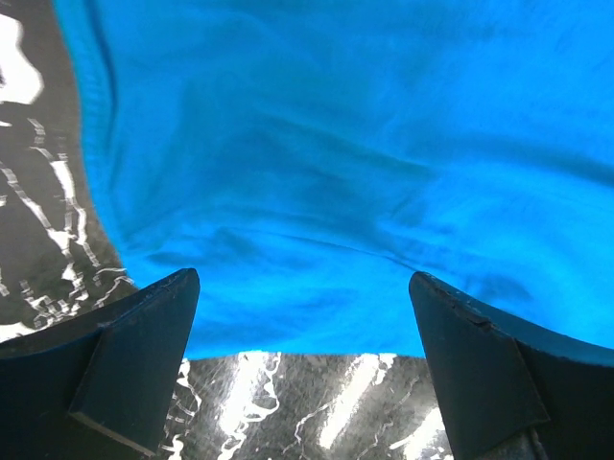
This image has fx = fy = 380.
Prompt: Give the depth of the turquoise cloth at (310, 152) relative to the camera. Measure in m. Reply in plain English.
Response: It's 0.159 m away.

